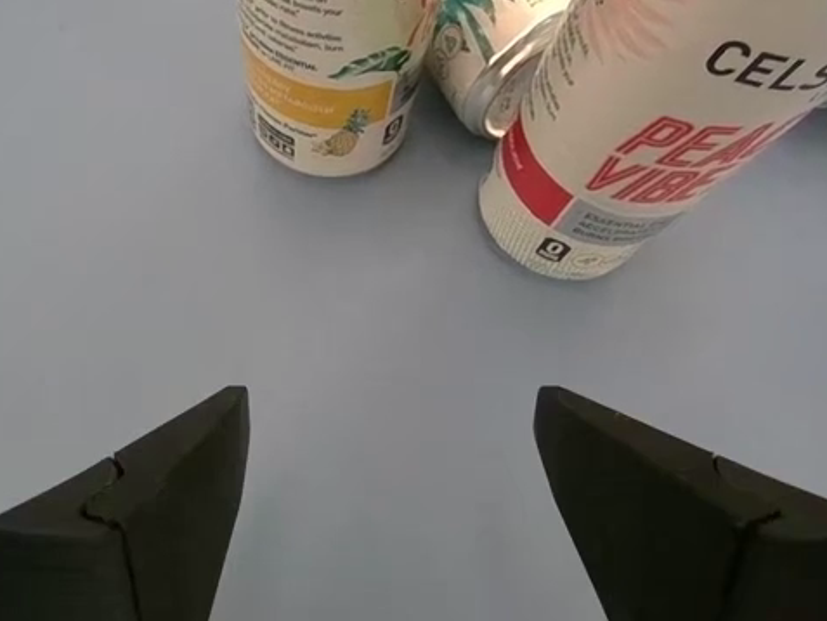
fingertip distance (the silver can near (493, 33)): 124 mm.
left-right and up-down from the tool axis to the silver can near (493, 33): Right 35 mm, then up 77 mm.
